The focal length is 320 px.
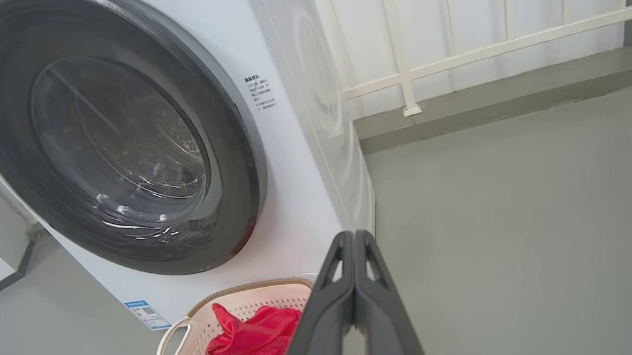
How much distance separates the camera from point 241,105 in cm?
43.2

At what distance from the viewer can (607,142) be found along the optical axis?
0.751 m

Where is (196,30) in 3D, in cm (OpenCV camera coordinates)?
(-15.1, -18.5, 40.9)

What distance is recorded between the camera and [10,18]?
0.405m

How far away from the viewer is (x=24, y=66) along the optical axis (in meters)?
0.452

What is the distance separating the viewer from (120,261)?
24.01 inches

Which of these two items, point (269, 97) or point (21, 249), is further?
point (21, 249)

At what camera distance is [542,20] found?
1.059 m

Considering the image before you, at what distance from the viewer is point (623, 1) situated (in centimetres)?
96.4

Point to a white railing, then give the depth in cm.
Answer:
(524, 42), 103.0 cm

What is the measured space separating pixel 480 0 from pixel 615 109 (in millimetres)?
564

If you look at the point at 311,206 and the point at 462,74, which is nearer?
the point at 311,206

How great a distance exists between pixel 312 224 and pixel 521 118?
90.5 cm

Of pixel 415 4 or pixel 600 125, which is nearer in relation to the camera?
pixel 600 125

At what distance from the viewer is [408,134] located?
1.144 m

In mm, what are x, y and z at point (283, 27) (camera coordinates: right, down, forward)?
(-49, -221, 473)

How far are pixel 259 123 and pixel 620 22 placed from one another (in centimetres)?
140.1

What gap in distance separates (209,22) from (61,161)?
1.274 ft
